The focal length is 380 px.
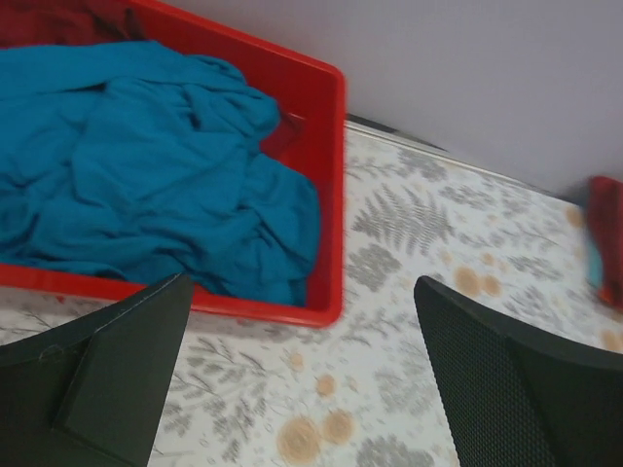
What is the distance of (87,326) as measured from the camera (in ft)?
0.298

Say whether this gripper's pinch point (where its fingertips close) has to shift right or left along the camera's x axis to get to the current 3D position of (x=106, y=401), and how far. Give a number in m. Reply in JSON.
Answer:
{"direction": "left", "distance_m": 0.045}

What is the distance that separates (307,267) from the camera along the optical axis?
36.3cm

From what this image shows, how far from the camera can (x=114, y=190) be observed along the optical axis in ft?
0.947

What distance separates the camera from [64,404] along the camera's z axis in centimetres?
7.3

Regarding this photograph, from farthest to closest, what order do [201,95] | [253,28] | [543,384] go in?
1. [253,28]
2. [201,95]
3. [543,384]

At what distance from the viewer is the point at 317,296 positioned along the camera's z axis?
34.0 cm

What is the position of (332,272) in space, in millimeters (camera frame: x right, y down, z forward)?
(25, 31, 328)

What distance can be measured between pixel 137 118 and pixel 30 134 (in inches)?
2.99

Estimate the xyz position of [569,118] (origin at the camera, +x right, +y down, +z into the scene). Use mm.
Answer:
(360, -161, 510)

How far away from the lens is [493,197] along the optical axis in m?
0.569

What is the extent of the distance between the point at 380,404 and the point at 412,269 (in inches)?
6.35

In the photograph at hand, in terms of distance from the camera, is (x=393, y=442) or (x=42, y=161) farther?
(x=393, y=442)

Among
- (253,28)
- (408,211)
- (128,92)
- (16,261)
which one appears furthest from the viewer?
(408,211)

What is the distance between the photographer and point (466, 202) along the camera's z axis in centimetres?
54.1

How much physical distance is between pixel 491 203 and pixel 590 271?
0.660 feet

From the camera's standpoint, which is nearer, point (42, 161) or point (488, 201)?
point (42, 161)

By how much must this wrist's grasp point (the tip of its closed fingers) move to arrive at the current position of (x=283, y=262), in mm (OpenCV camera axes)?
(-18, 6, 215)

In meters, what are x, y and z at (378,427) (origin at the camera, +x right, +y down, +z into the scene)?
(0.073, 0.187, 0.373)

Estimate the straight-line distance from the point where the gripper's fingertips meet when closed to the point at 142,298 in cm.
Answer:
5.9

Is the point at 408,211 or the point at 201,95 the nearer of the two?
the point at 201,95

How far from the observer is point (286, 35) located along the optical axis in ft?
1.376

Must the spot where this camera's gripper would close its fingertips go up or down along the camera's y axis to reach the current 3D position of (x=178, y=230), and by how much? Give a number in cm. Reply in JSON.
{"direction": "up", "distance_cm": 2.4}

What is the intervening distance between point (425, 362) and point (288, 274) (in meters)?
0.191

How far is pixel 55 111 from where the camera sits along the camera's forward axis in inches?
11.44

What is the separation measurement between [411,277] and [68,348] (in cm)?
41.9

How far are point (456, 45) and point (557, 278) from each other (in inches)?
14.48
